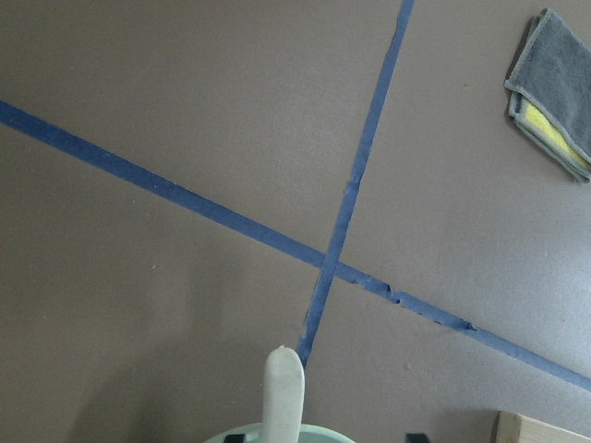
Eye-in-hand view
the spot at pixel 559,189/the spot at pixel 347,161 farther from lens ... the spot at pixel 559,189
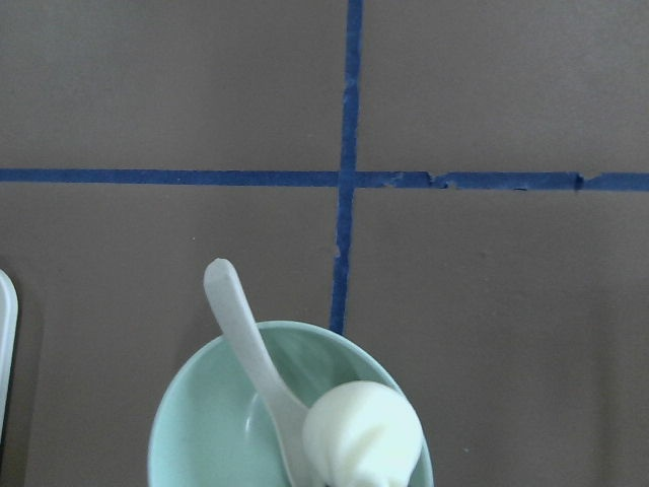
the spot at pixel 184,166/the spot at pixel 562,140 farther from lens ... the spot at pixel 184,166
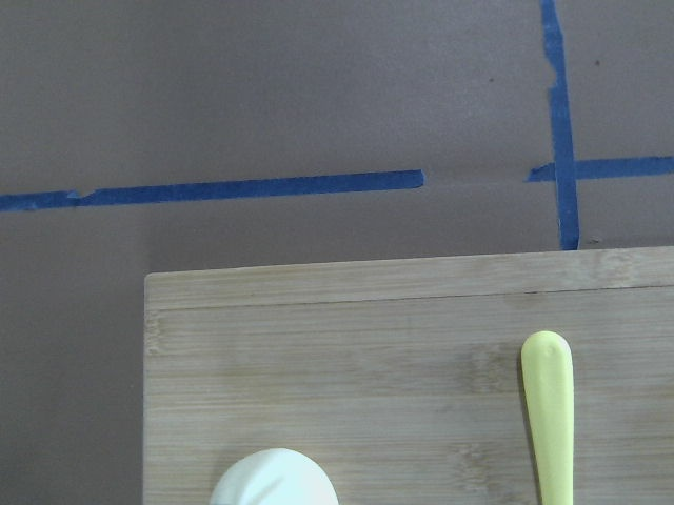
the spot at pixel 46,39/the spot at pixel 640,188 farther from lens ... the spot at pixel 46,39
